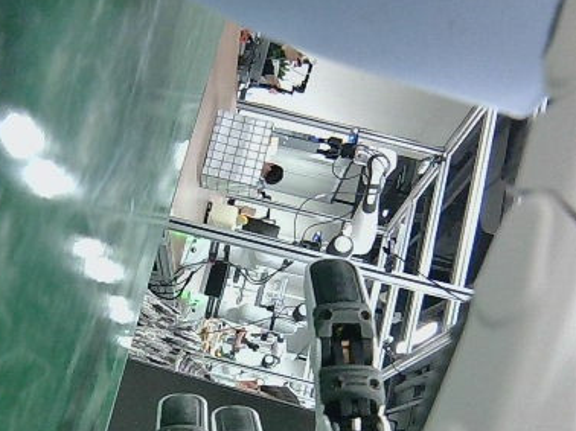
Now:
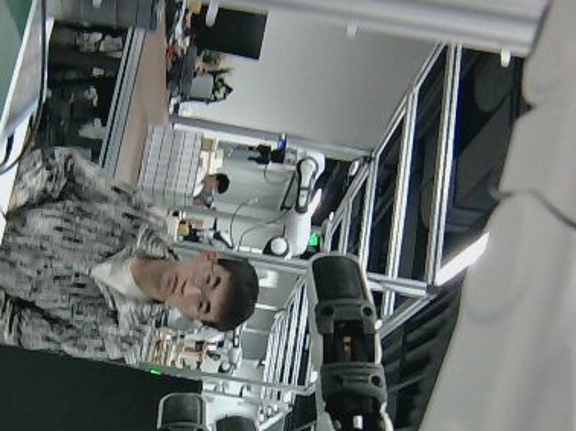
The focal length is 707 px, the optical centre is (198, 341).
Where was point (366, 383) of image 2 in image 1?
moved
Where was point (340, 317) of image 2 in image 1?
moved
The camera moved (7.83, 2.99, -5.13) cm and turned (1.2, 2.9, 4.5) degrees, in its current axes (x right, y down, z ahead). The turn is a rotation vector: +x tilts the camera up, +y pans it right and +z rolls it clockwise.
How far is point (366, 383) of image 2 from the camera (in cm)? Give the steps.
Match in image 1: it moved, so can't triangulate
Depth ≈ 19.2 cm
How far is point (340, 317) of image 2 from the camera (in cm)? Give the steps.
Match in image 1: it moved, so can't triangulate
Depth ≈ 20.5 cm
